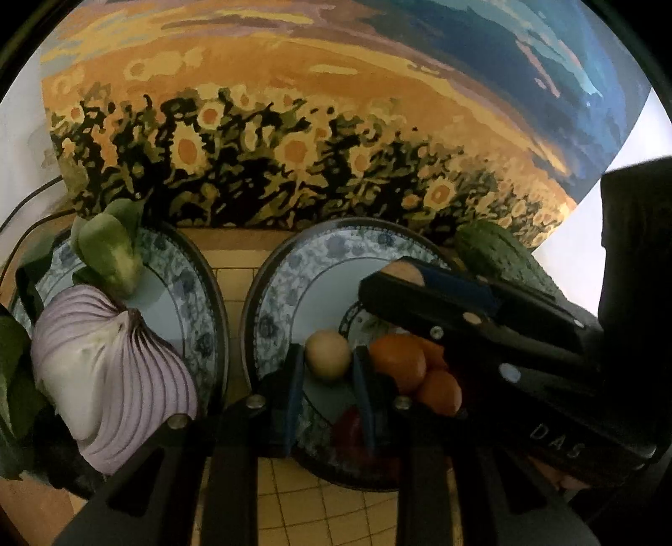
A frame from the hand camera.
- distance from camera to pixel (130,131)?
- 9.2 centimetres
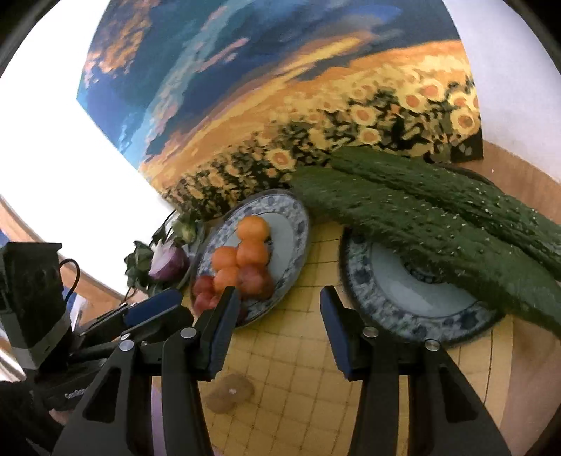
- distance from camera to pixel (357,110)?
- 16.0 centimetres
